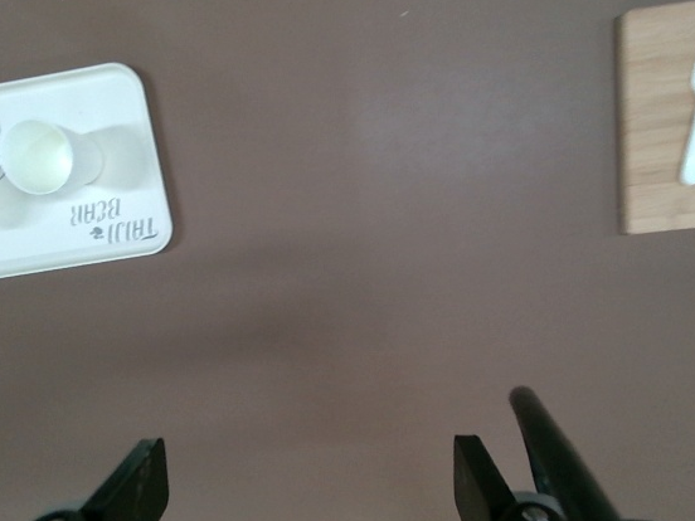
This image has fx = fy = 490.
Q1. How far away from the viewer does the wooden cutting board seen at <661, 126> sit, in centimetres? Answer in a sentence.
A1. The distance between the lens and the wooden cutting board seen at <661, 126> is 53.2 centimetres.

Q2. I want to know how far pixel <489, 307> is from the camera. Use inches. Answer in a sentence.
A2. Along the camera's viewing axis, pixel <489, 307> is 23.0 inches out.

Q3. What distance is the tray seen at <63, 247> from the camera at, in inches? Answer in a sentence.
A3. The camera is separated from the tray seen at <63, 247> by 23.1 inches.

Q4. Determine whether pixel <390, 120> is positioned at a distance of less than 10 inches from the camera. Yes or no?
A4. No.

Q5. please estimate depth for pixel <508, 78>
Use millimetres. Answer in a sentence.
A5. Measured from the camera, pixel <508, 78> is 543 millimetres away.

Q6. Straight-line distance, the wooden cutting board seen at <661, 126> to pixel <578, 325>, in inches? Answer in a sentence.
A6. The segment joining the wooden cutting board seen at <661, 126> and pixel <578, 325> has a length of 9.4 inches.

